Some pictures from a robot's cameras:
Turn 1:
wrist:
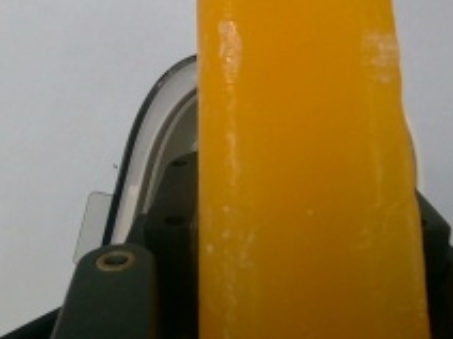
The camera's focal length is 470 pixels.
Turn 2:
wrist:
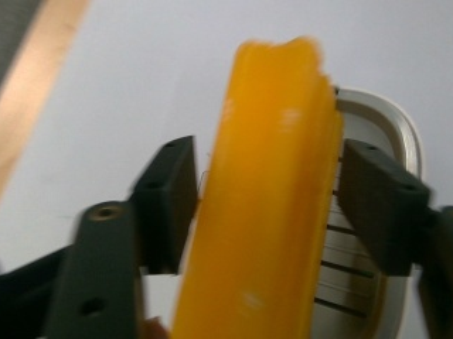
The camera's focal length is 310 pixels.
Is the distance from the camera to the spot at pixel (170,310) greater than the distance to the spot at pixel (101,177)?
No

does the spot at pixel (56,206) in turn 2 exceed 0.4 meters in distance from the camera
No

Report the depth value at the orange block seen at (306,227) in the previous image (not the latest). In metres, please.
Around 0.072 meters

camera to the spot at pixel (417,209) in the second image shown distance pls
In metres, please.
Around 0.069 meters

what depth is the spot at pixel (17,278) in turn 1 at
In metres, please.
Around 0.186 meters

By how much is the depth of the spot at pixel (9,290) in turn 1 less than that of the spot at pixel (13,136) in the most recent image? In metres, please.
0.085 meters

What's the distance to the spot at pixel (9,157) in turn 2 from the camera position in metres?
Around 0.268 meters

